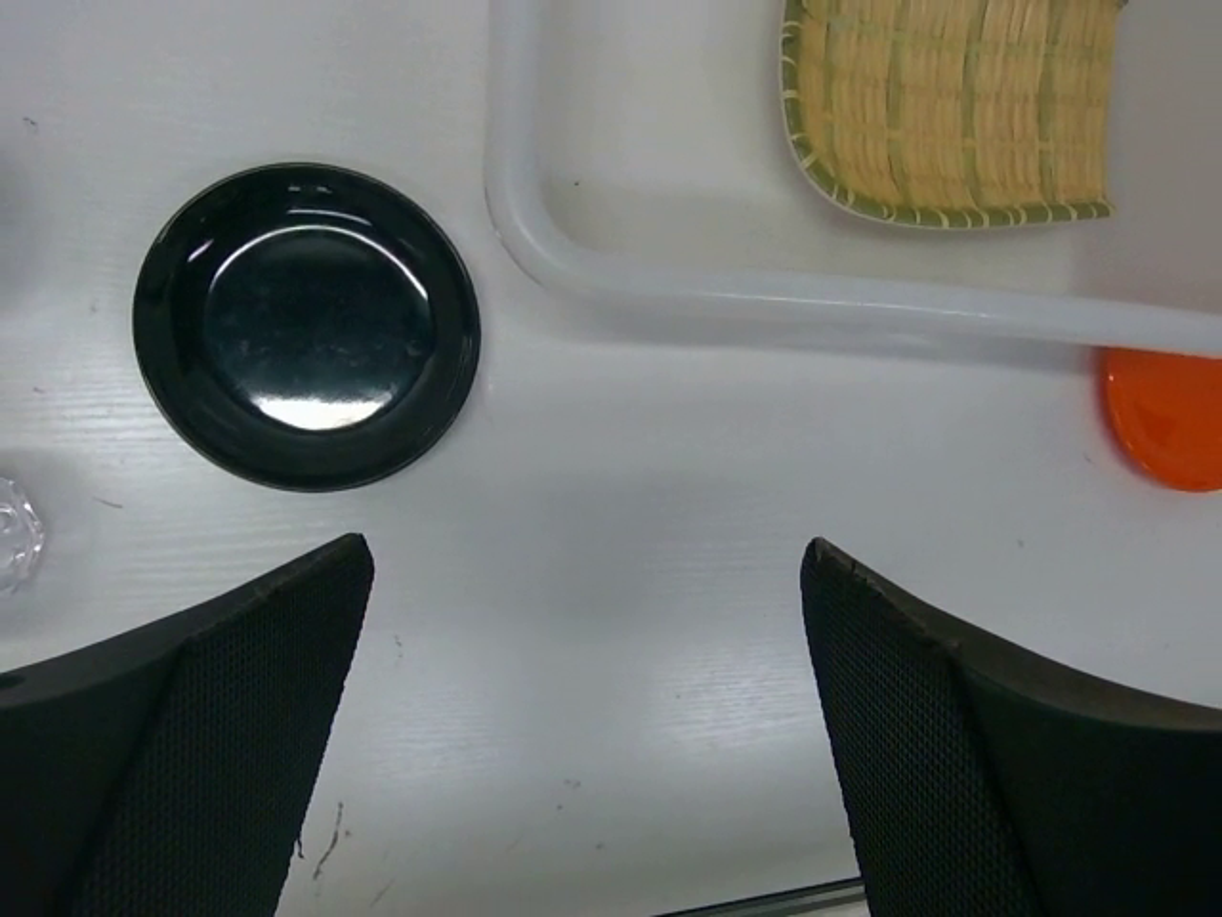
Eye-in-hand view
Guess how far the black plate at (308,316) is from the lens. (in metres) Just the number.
0.351
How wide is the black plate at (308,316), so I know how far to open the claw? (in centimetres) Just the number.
14.9
